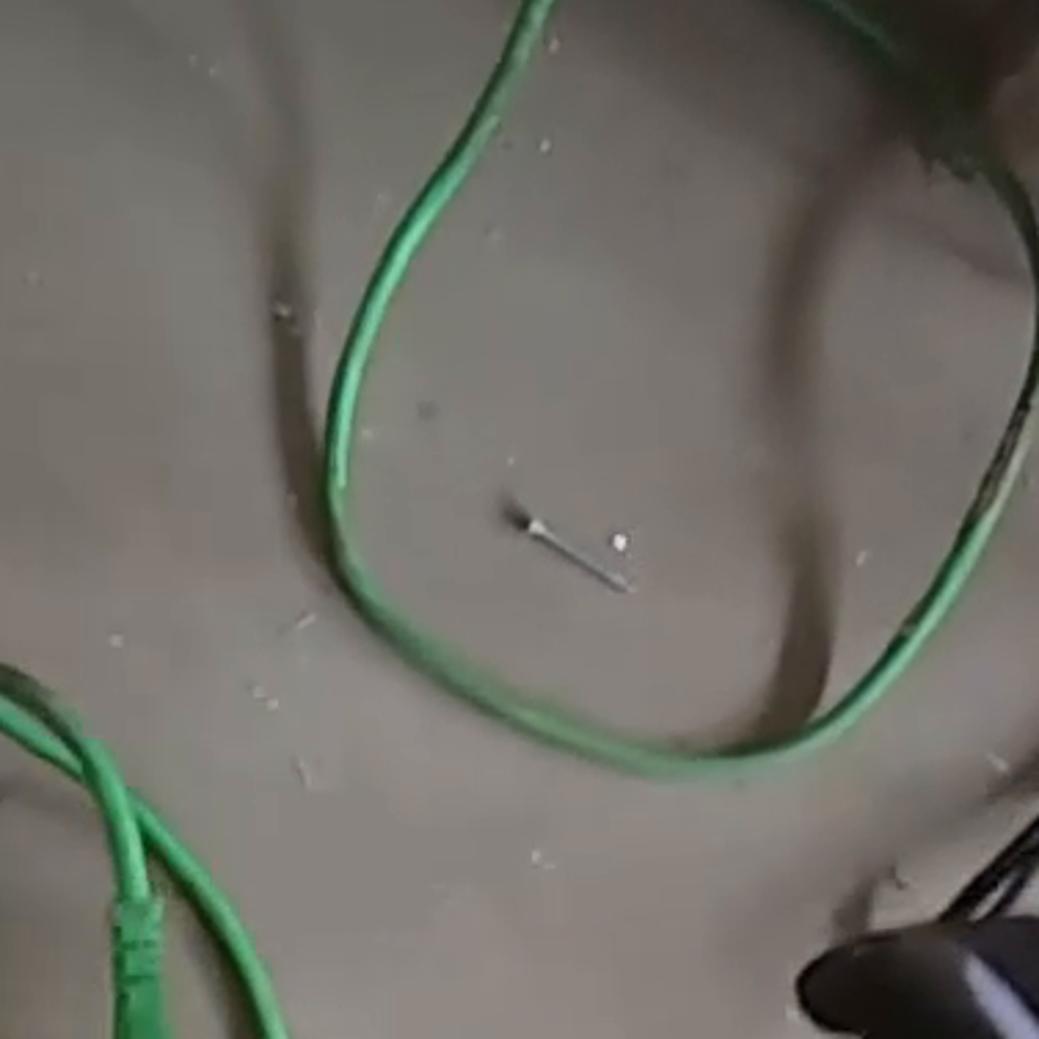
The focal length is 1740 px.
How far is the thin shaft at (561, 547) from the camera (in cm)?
52.4
